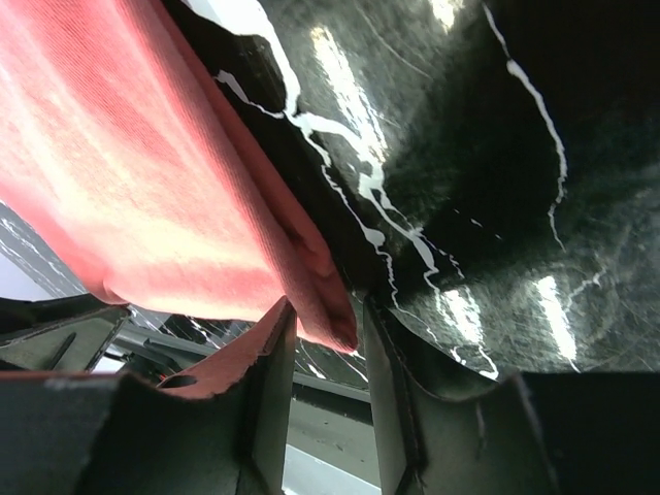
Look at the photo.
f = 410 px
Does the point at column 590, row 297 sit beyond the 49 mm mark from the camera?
Yes
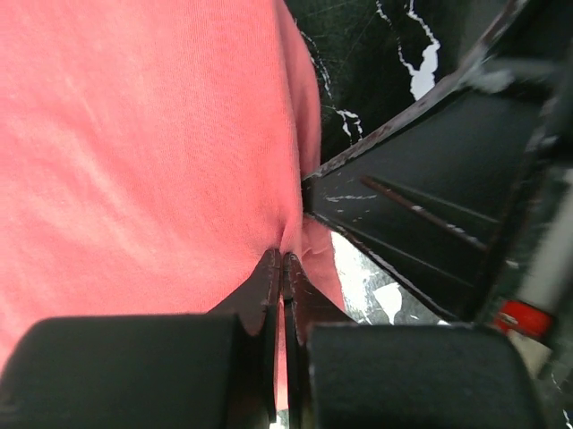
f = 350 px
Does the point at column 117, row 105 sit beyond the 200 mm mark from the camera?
No
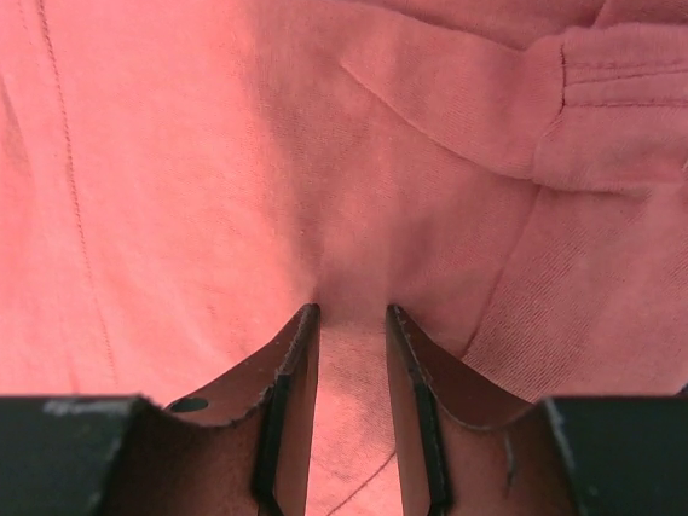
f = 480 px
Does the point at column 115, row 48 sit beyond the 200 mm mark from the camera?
No
